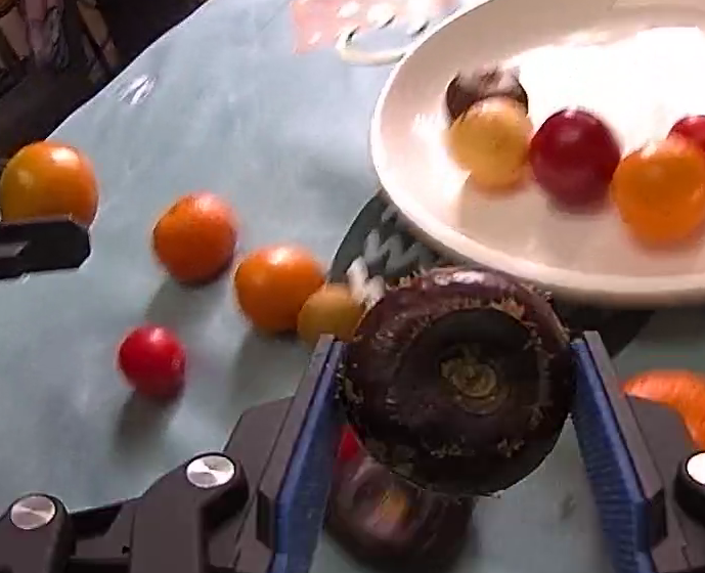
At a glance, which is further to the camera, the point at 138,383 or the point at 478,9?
the point at 478,9

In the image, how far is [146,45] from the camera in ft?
6.027

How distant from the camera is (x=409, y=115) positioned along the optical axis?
0.993 feet

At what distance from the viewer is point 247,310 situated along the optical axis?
0.262 m

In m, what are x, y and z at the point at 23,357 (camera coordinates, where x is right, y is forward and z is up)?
(-0.190, 0.326, -0.046)

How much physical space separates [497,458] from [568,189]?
15.7 centimetres

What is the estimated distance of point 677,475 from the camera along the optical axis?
76 mm

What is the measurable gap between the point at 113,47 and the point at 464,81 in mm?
2039

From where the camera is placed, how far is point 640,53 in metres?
0.301

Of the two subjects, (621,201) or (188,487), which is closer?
(188,487)

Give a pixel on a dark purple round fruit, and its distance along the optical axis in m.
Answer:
(457, 379), 0.110 m

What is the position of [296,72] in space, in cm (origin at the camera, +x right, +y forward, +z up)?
(-4.2, 42.0, 14.7)

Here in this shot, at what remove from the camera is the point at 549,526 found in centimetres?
17.7

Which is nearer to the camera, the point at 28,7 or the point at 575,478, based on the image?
the point at 575,478

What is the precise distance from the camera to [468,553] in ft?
0.595

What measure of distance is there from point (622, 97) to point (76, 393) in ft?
1.021

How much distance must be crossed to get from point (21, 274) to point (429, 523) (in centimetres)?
14.2

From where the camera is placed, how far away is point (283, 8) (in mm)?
491
